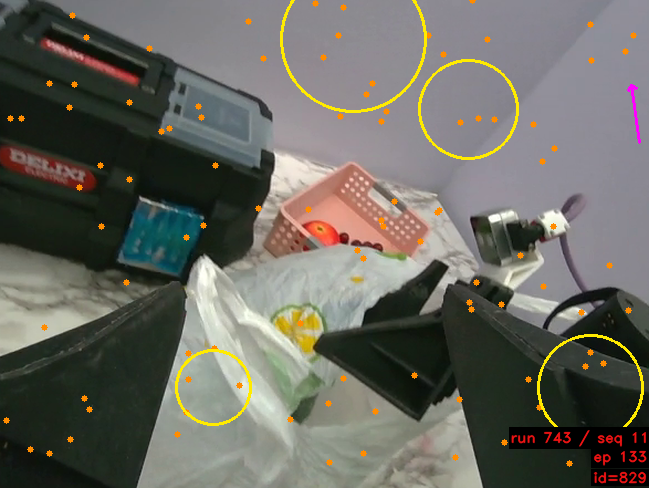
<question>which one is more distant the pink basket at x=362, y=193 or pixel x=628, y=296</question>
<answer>the pink basket at x=362, y=193</answer>
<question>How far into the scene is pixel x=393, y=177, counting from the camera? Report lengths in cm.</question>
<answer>110.4 centimeters</answer>
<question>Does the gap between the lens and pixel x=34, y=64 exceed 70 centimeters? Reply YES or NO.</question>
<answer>NO</answer>
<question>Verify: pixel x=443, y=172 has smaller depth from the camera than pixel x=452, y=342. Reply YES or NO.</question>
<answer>NO</answer>
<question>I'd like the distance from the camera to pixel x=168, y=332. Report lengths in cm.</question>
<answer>13.8 centimeters</answer>
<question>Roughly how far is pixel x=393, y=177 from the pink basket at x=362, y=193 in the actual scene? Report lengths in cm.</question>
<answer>25.6 centimeters</answer>
